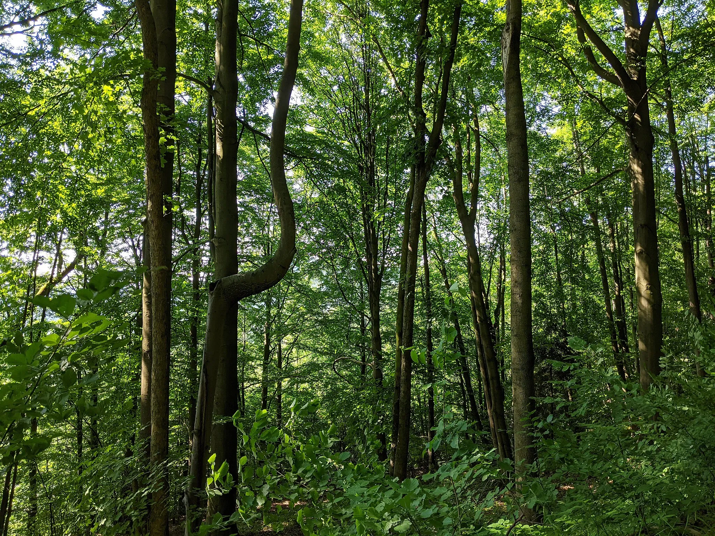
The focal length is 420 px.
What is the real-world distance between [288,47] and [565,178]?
7.96 m

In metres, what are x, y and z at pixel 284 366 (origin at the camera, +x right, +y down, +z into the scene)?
(-2.67, 3.62, 15.27)

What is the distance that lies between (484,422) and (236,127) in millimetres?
12551

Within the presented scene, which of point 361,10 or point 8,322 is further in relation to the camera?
point 361,10

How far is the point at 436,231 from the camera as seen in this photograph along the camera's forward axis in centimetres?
1280

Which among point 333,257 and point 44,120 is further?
point 333,257

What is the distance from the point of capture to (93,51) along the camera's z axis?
12.4 ft

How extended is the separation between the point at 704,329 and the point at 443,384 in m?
2.47

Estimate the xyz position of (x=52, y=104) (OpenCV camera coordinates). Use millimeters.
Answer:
(-2472, -1324, 3375)

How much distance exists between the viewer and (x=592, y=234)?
11398mm

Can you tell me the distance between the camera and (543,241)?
12797mm

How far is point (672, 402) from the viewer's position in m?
2.54

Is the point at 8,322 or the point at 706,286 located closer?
the point at 8,322

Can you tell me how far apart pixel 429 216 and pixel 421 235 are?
69.3 inches

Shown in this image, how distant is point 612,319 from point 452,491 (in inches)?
568

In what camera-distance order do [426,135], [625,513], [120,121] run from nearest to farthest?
1. [625,513]
2. [120,121]
3. [426,135]

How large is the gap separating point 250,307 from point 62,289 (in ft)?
18.0

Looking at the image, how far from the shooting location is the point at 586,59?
7.87 m

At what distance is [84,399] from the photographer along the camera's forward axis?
1265 millimetres

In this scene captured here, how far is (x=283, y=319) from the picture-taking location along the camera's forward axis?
549 inches

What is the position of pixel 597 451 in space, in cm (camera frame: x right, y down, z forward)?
(140, 107, 243)

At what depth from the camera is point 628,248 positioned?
1520cm

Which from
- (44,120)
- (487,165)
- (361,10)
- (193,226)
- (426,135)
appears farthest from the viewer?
(487,165)
